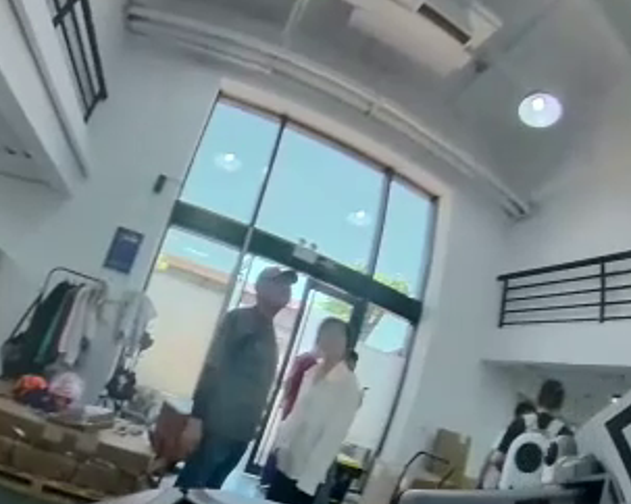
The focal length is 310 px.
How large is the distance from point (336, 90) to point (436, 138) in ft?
4.516

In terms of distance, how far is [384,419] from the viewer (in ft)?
12.518

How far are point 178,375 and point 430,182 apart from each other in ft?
13.942

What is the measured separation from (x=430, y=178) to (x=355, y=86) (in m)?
1.613

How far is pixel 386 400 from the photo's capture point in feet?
12.760

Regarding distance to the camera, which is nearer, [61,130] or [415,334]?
[61,130]

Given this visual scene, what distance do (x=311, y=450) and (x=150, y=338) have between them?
1.777 meters

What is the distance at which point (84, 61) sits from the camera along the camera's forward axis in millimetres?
2376

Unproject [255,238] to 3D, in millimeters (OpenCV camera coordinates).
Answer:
(-661, -164, 3626)

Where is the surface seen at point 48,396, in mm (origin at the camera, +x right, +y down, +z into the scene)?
(-1630, 870, 1341)

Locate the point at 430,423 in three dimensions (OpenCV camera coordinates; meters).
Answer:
(1.565, 2.000, 3.767)

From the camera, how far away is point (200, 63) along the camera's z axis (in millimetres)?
3749

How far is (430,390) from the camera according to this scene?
3867mm

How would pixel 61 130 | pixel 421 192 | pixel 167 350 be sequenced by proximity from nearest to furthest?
pixel 61 130 → pixel 167 350 → pixel 421 192

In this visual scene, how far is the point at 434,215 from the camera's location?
4944 mm

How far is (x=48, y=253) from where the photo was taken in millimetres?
2326

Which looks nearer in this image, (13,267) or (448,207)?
(13,267)

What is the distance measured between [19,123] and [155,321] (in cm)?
224.6

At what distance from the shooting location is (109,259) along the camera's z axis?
2.594 m

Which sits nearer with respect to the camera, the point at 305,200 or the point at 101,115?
the point at 101,115

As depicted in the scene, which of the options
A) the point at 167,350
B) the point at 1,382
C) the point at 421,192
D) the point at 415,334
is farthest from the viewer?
the point at 421,192

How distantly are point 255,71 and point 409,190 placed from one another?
102.46 inches

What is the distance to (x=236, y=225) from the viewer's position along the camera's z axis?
11.703ft
